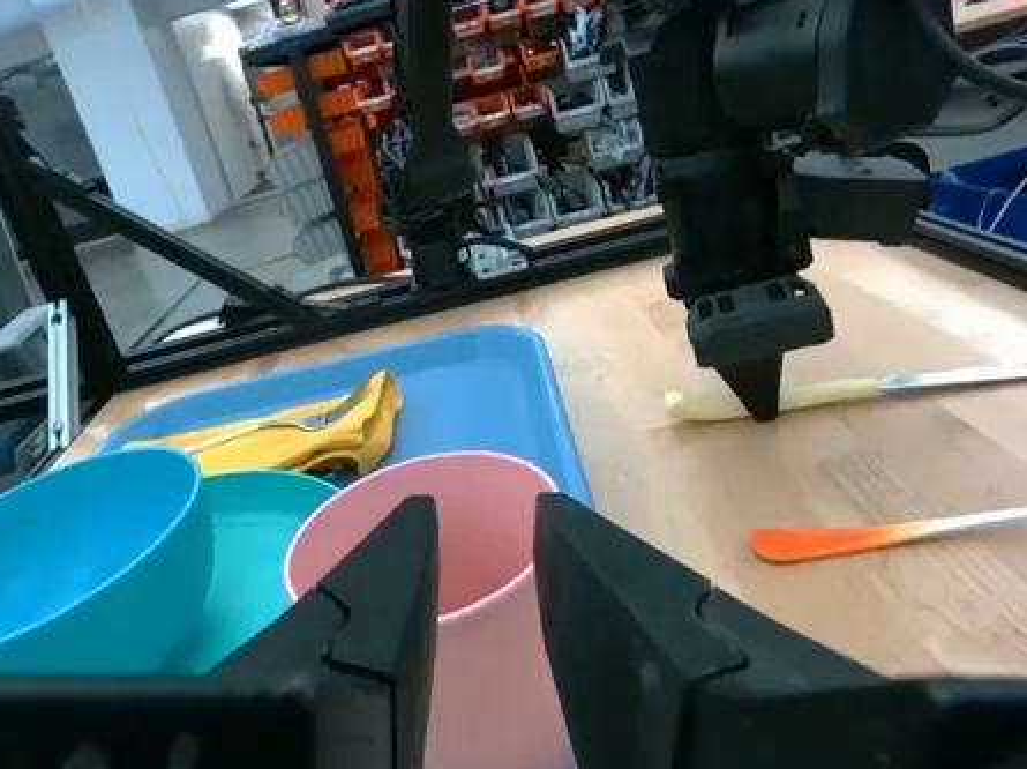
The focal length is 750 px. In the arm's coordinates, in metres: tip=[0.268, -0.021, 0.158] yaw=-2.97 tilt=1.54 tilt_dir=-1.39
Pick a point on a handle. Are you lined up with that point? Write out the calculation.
Handle: at (709, 400)
Where the gripper would land, going straight down: below the picture
Gap right in the picture ≈ 0.126 m
Gap up in the picture ≈ 0.295 m
Picture right, in the arm's axes = (cos(yaw), sin(yaw)) = (cos(-2.97), sin(-2.97)) = (-0.985, -0.171)
Picture up, in the arm's axes = (-sin(yaw), cos(yaw)) = (0.171, -0.985)
Move = gap right × picture right + gap up × picture up = 0.126 × (-0.985, -0.171) + 0.295 × (0.171, -0.985) = (-0.074, -0.312) m
Goal = tip + move = (0.268, -0.021) + (-0.074, -0.312) = (0.194, -0.333) m
Length of the move = √((-0.074)² + (-0.312)²) = 0.321 m
Lined up (within 0.02 m)? 0.321 ≥ 0.02, so no
